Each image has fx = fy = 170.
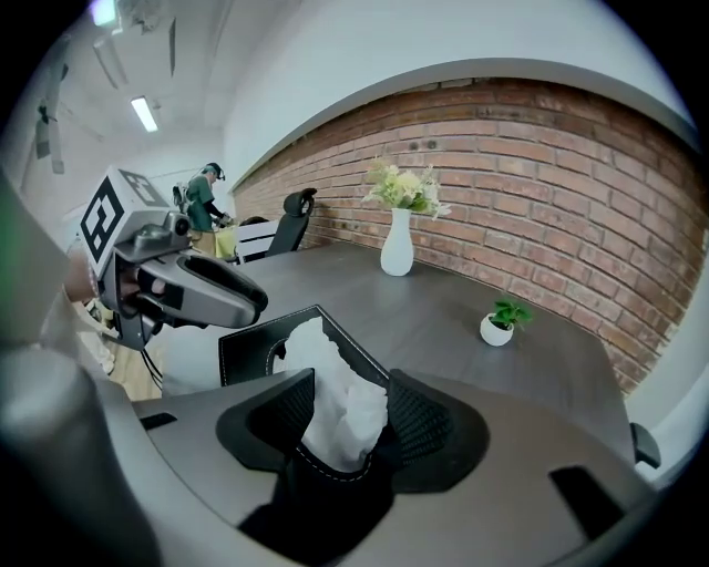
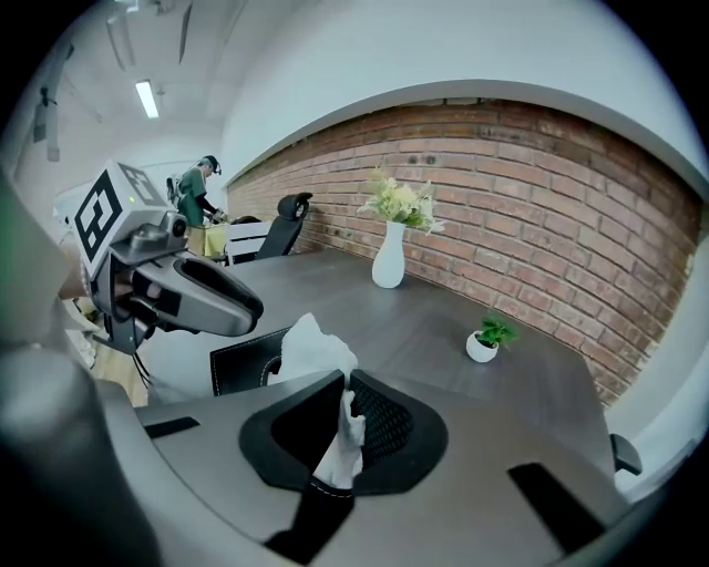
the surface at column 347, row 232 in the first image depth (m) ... 0.90
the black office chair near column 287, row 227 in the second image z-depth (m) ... 0.83
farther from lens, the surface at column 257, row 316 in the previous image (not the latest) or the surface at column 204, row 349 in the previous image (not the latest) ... surface at column 204, row 349 in the previous image (not the latest)
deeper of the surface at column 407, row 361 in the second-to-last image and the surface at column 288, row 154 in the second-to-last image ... surface at column 288, row 154 in the second-to-last image
